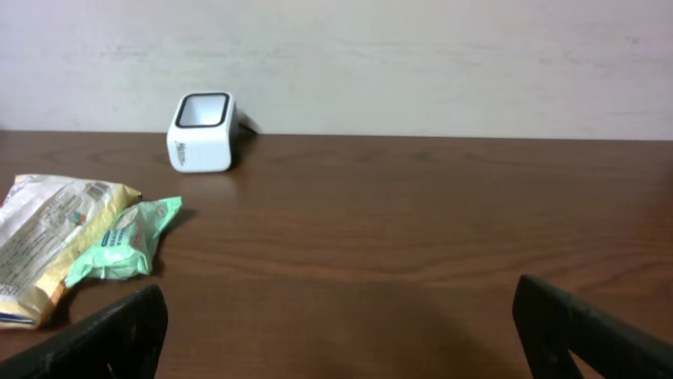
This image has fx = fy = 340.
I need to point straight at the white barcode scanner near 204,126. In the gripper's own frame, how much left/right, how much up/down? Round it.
18 cm to the left / 5 cm down.
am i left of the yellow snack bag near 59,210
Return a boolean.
False
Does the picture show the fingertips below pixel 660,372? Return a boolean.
False.
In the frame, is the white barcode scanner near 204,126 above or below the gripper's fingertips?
Above.
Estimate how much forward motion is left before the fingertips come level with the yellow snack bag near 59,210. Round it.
22 cm.
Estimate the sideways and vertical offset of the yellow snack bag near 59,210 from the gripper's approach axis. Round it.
27 cm to the left / 9 cm down.
